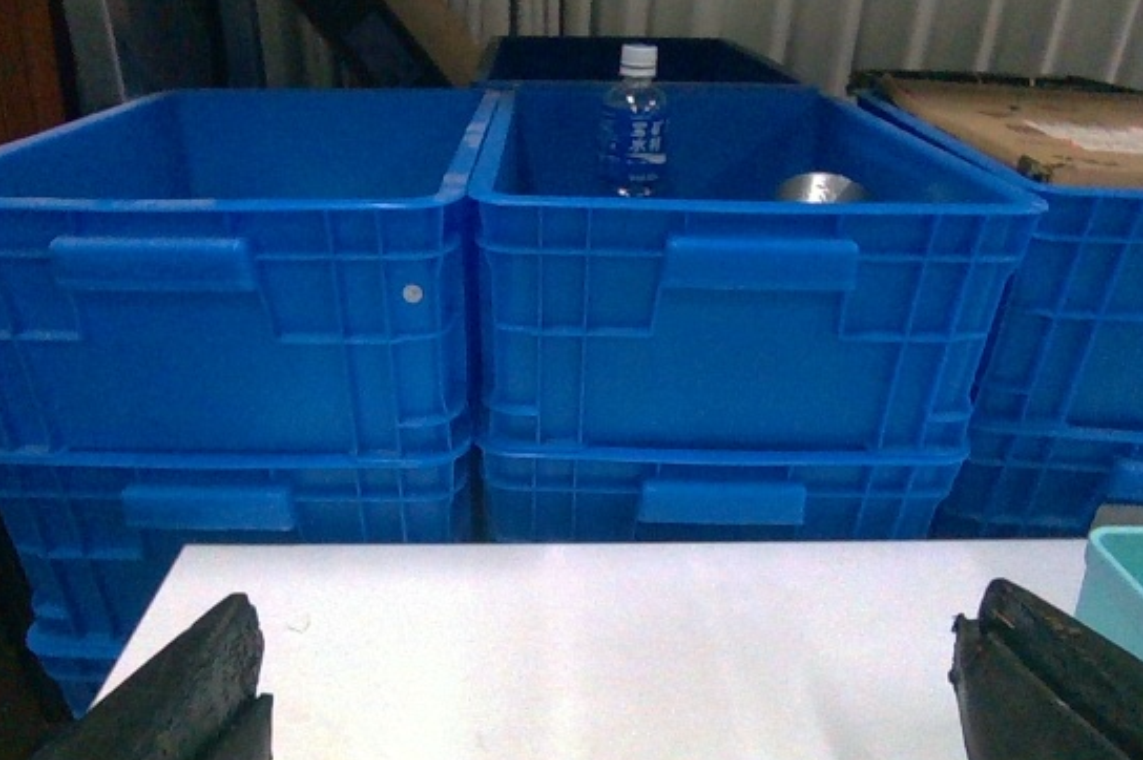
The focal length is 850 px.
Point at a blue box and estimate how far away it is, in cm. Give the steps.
Position in the image: (715, 315)
Edge pixels: (481, 265), (1010, 271)
Size in the image = √((1010 − 481)² + (271 − 265)²) = 529 px
True size ≈ 29.5 cm
Depth = focal length × true size ÷ size in the image = 850 × 29.5 ÷ 529 = 47.4 cm
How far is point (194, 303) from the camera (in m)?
0.455
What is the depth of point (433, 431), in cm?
50.2
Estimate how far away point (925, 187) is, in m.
0.571
